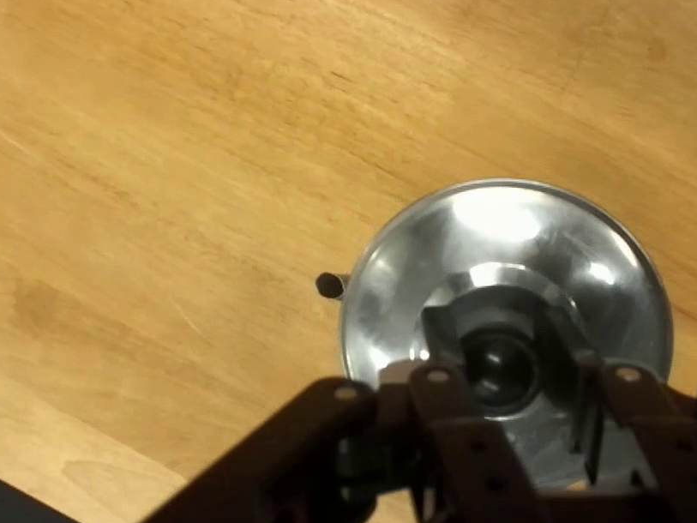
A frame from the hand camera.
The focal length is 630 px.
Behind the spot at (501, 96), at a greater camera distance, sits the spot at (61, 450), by 10.5 cm.
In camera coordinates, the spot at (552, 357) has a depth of 15.6 cm.
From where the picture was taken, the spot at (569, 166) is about 32.5 cm away.
